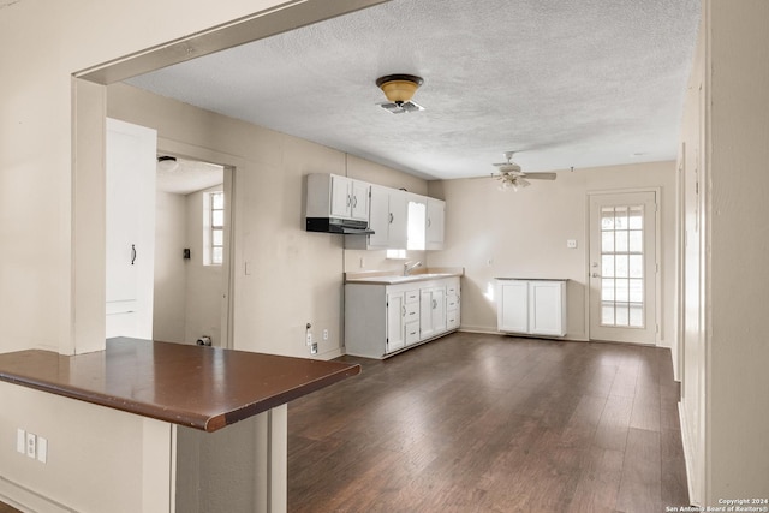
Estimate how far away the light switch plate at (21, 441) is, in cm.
235.4
